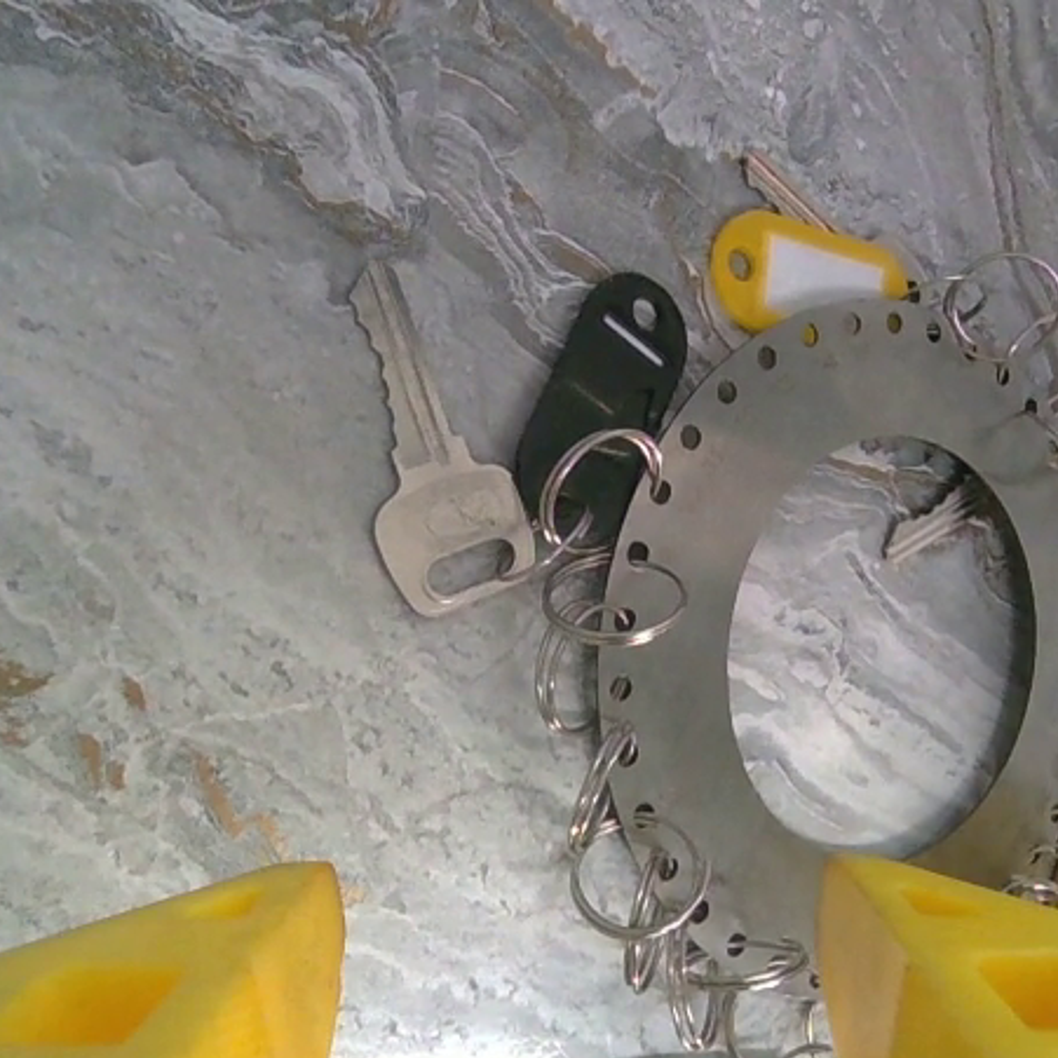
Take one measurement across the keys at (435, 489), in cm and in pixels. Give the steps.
Physical size ≈ 5.1 cm
Endpoints: (358, 284), (477, 601)
Size in the image = √((477 - 358)² + (601 - 284)²) = 339 px
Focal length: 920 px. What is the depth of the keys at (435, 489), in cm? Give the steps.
Depth = focal length · physical size / size in the image = 920 · 5.1 / 339 = 13.8 cm
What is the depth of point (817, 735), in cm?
18.3
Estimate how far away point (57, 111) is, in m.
0.117
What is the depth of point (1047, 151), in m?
0.221
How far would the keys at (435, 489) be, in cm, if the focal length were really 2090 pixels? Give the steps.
Depth = focal length · physical size / size in the image = 2090 · 5.1 / 339 = 31.4 cm
